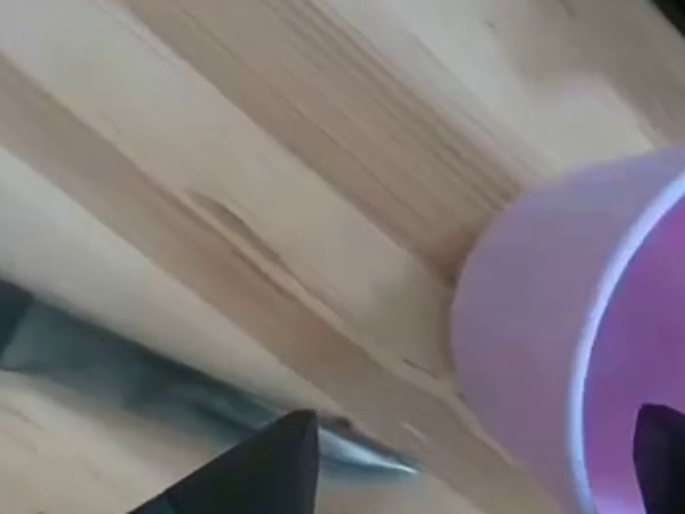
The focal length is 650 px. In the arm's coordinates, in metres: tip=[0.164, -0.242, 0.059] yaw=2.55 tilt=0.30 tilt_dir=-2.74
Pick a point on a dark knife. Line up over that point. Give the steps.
Dark knife: pixel (12, 332)
Where the gripper would land: (406, 359)
Offset right in the picture ≈ -0.098 m
Offset up in the picture ≈ 0.011 m
Picture right, in the arm's axes = (cos(yaw), sin(yaw)) = (cos(2.55), sin(2.55)) = (-0.830, 0.558)
Picture up, in the arm's axes = (-sin(yaw), cos(yaw)) = (-0.558, -0.830)
Move = offset right · picture right + offset up · picture up = -0.098 · (-0.830, 0.558) + 0.011 · (-0.558, -0.830) = (0.075, -0.064) m
Target = tip + move = (0.164, -0.242) + (0.075, -0.064) = (0.239, -0.306) m
Length of the move = √(0.075² + (-0.064)²) = 0.099 m
Lined up before moving (within 0.02 m)? 0.099 ≥ 0.02, so no
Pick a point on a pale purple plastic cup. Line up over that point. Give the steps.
Pale purple plastic cup: pixel (656, 260)
Where the gripper would land: (406, 359)
Offset right in the picture ≈ 0.073 m
Offset up in the picture ≈ 0.028 m
Picture right, in the arm's axes = (cos(yaw), sin(yaw)) = (cos(2.55), sin(2.55)) = (-0.830, 0.558)
Picture up, in the arm's axes = (-sin(yaw), cos(yaw)) = (-0.558, -0.830)
Move = offset right · picture right + offset up · picture up = 0.073 · (-0.830, 0.558) + 0.028 · (-0.558, -0.830) = (-0.076, 0.017) m
Target = tip + move = (0.164, -0.242) + (-0.076, 0.017) = (0.088, -0.225) m
Length of the move = √((-0.076)² + 0.017²) = 0.078 m
Lined up before moving (within 0.02 m)? 0.078 ≥ 0.02, so no
